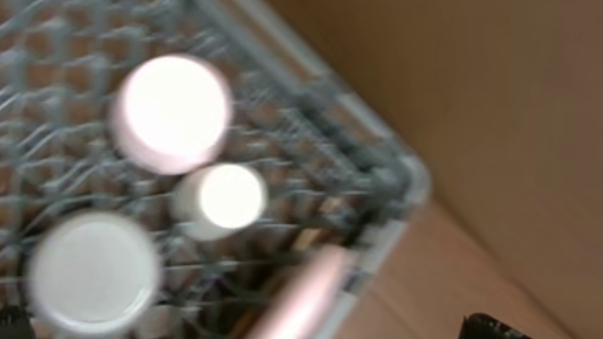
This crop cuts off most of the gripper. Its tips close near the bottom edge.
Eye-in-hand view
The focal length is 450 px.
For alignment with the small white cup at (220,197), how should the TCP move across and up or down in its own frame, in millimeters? 23 left, 117 down
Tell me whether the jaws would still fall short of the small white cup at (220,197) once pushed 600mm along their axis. no
